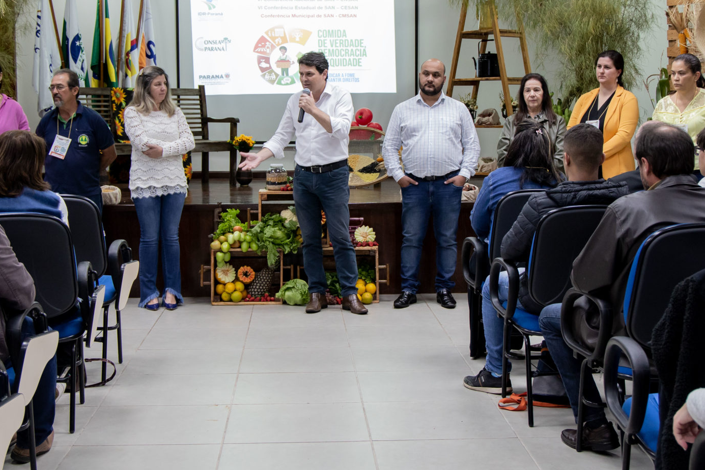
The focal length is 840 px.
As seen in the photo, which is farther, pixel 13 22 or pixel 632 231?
pixel 13 22

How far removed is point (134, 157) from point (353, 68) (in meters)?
4.80

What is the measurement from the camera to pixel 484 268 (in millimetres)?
3786

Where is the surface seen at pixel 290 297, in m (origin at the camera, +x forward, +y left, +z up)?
(5.23, 0.39, -0.39)

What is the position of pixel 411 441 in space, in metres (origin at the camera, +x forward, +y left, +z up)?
(3.15, -0.22, -0.77)

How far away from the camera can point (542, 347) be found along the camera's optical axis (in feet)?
12.4

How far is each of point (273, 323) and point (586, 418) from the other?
2.22 metres

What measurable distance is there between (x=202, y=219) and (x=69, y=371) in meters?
2.29

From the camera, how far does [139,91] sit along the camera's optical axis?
4.97 m

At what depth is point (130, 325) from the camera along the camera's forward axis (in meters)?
4.82

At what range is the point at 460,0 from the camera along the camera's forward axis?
9.29 meters

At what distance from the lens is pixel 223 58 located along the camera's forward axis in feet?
30.6

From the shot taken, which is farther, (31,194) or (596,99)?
(596,99)

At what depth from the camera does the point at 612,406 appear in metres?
2.34

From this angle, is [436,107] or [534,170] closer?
[534,170]

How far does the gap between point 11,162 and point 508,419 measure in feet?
7.06

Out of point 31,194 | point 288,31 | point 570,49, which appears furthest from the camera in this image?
point 288,31

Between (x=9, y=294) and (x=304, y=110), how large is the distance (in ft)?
8.55

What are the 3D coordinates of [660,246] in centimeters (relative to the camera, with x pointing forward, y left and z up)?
(235, -86, -3)

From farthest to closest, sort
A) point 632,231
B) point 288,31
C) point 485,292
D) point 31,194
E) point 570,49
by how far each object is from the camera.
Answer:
point 288,31 → point 570,49 → point 485,292 → point 31,194 → point 632,231

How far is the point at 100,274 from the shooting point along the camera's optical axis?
3.65m

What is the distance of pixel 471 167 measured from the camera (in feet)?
16.9

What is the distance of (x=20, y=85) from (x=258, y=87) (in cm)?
261
